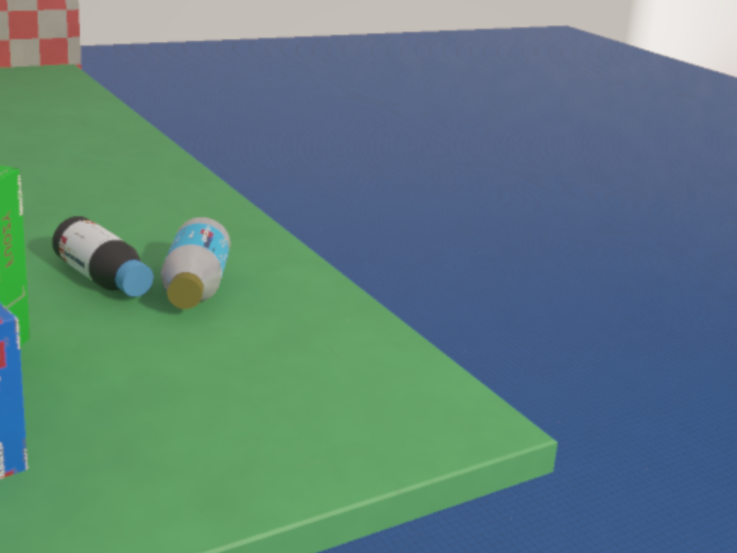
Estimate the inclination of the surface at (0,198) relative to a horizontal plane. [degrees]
90 degrees
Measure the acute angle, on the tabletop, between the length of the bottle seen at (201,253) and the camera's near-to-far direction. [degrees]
2 degrees
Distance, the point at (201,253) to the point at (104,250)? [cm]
9 centimeters
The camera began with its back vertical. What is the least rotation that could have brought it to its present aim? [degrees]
24 degrees
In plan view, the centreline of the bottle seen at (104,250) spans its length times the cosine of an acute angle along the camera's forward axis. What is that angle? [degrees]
44 degrees
